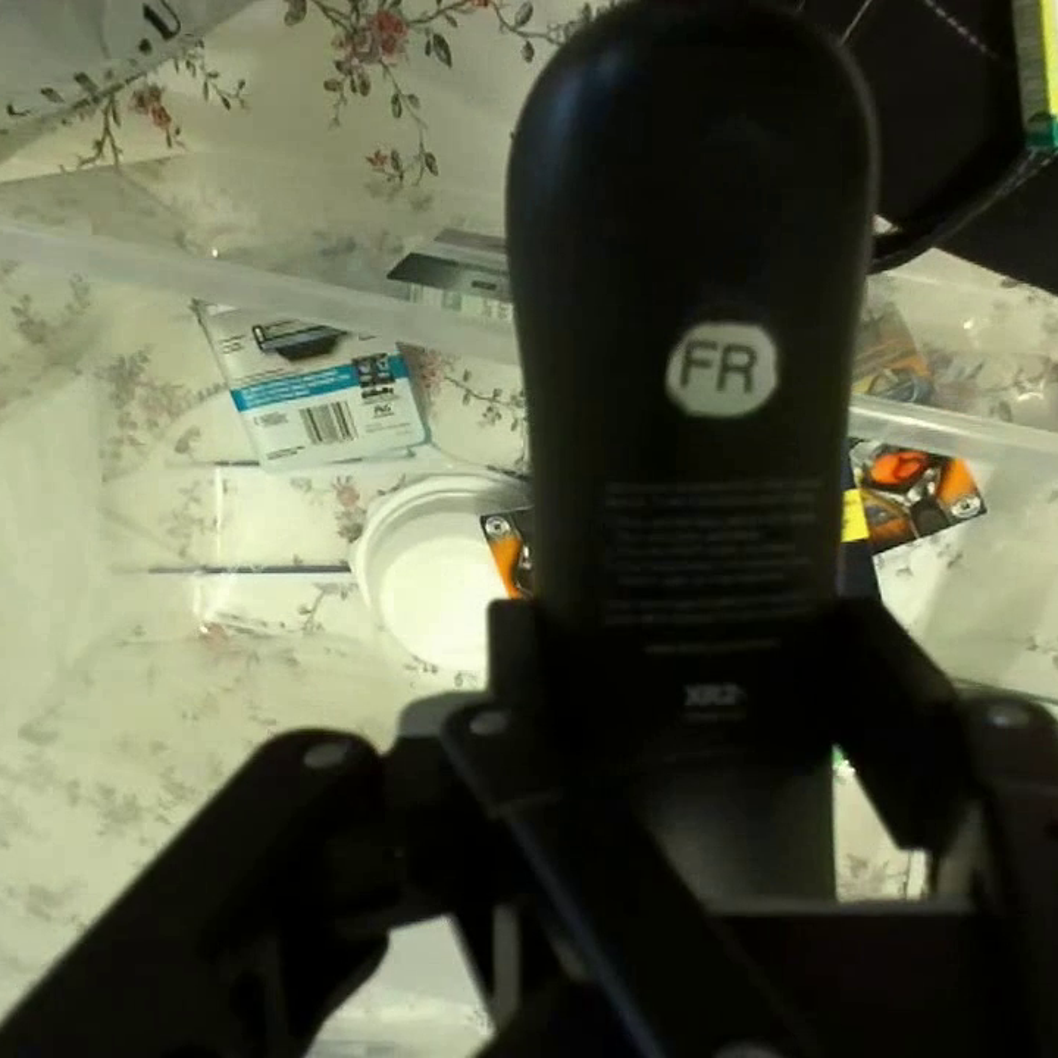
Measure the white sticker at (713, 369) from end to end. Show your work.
Real size ≈ 1.4 cm
Edge pixels: (667, 369), (776, 369)
Size in pixels = 776 − 667 = 109 px
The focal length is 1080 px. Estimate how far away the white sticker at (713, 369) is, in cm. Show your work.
Depth = focal length × real size / size in pixels = 1080 × 1.4 / 109 = 13.9 cm
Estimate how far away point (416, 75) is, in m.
0.518
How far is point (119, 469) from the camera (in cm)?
67.1
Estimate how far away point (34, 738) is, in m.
0.785
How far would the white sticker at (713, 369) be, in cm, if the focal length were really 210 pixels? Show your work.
Depth = focal length × real size / size in pixels = 210 × 1.4 / 109 = 2.7 cm
